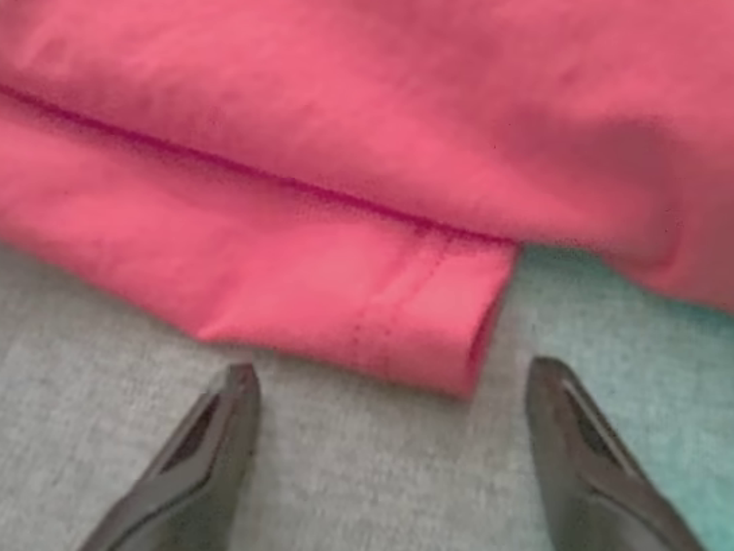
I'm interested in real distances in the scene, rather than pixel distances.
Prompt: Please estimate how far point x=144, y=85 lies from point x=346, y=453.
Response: 76mm

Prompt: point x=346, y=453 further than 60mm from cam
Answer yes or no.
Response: yes

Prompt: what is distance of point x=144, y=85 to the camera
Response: 124mm

